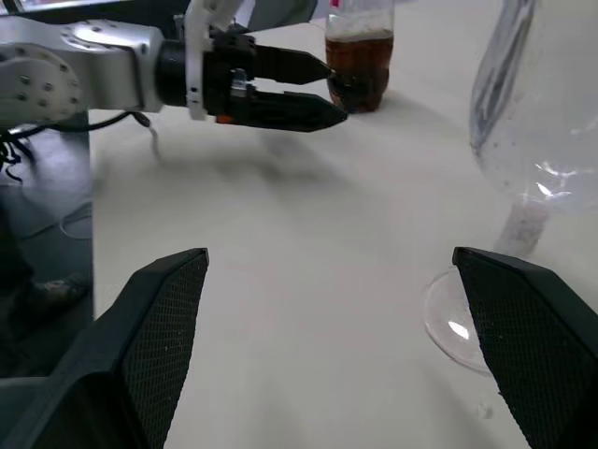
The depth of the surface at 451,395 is 17.8 centimetres.
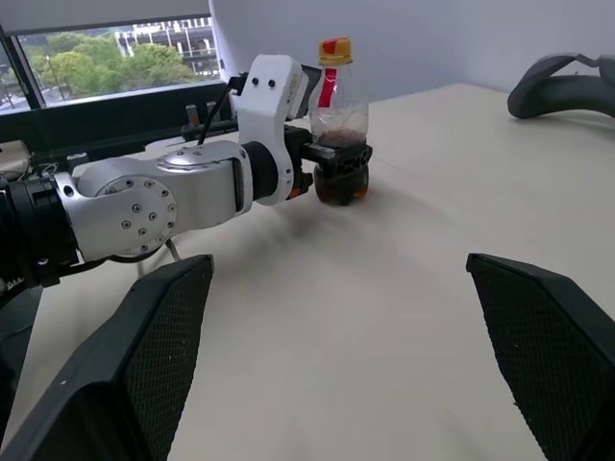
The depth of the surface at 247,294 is 29.1 centimetres.
